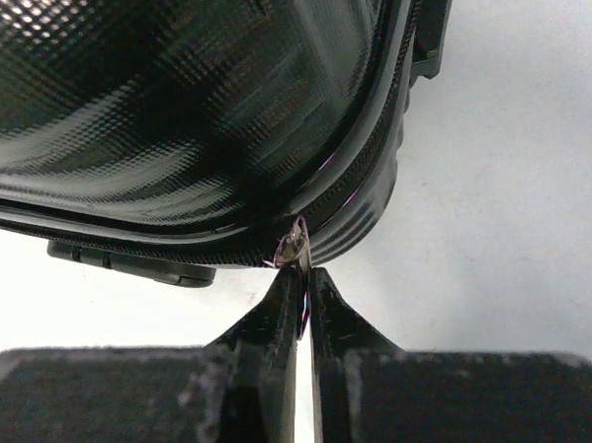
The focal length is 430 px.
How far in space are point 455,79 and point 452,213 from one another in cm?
7.8

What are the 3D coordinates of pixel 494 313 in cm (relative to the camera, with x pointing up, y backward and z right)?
(-4.7, -21.6, 10.3)

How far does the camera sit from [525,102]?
0.748ft

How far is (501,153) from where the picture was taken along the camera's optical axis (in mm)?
227

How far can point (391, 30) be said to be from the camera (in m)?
0.12

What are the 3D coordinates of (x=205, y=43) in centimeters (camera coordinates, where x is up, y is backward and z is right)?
(3.0, -7.3, -1.5)

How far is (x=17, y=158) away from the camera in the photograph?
8.2 centimetres

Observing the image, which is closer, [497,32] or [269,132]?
[269,132]

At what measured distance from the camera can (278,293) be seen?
116mm

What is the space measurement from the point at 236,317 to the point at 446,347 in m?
0.12

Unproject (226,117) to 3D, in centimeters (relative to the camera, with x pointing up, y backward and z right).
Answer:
(2.1, -8.8, -1.4)

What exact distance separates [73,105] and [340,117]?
0.07 meters

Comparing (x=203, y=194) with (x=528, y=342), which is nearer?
(x=203, y=194)

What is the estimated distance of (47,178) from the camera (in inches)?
3.58

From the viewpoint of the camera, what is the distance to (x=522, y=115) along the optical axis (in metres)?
0.23

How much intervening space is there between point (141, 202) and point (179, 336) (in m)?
0.18

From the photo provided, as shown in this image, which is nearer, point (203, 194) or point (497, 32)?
point (203, 194)

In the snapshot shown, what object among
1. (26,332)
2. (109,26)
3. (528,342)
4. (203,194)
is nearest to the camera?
(109,26)

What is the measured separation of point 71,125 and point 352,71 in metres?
0.07

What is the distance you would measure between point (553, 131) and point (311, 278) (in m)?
0.17

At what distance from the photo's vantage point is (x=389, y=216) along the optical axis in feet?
0.78

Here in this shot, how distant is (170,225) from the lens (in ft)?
0.41

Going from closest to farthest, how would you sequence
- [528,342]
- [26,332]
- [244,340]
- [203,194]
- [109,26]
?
[109,26], [244,340], [203,194], [528,342], [26,332]
